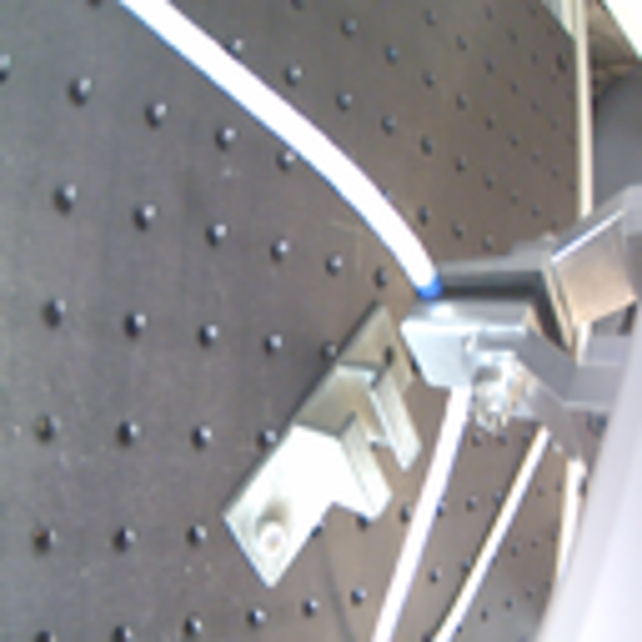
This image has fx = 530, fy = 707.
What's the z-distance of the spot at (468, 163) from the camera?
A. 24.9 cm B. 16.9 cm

A

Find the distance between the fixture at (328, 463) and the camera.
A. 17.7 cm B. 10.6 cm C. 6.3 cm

A

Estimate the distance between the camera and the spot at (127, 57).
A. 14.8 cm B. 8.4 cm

A

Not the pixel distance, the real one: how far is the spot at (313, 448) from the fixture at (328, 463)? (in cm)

0.7 cm.

